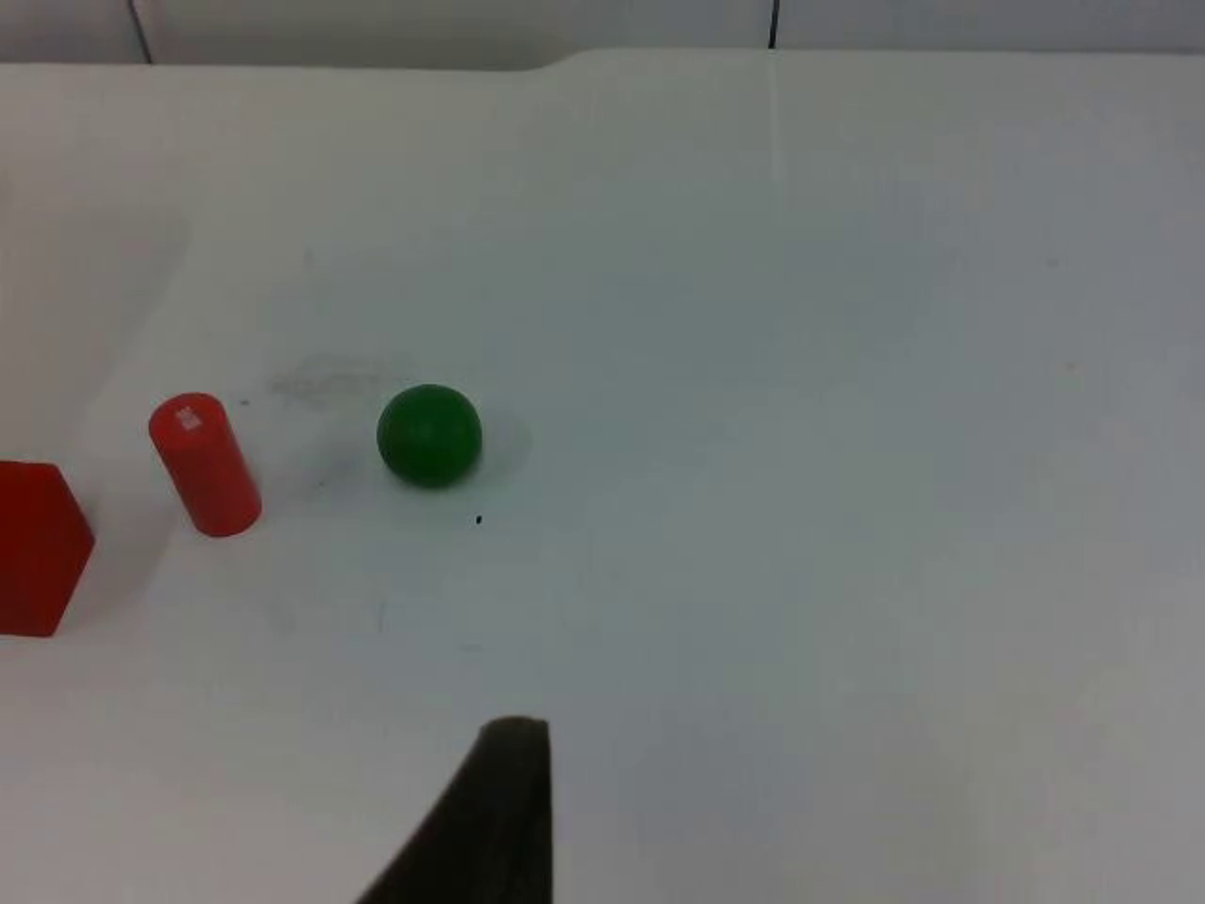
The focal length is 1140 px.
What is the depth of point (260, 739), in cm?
42.1
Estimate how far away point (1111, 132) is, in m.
0.674
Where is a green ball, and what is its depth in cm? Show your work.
Pixel: (428, 432)
Endpoints: (377, 435), (481, 435)
Size in the image = 481 - 377 = 104 px
Actual size: about 4.3 cm
Distance = focal length * actual size / size in the image = 1140 * 4.3 / 104 = 47.1 cm
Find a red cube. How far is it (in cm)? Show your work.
Pixel: (44, 528)
Endpoints: (47, 464), (47, 635)
Size in the image = 635 - 464 = 171 px
Actual size: about 6.7 cm
Distance = focal length * actual size / size in the image = 1140 * 6.7 / 171 = 44.7 cm
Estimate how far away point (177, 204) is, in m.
0.628
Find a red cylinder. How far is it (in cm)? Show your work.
Pixel: (194, 441)
Endpoints: (174, 480), (238, 449)
Size in the image = sqrt((238 - 174)^2 + (480 - 449)^2) = 71 px
Actual size: about 2.7 cm
Distance = focal length * actual size / size in the image = 1140 * 2.7 / 71 = 43.4 cm
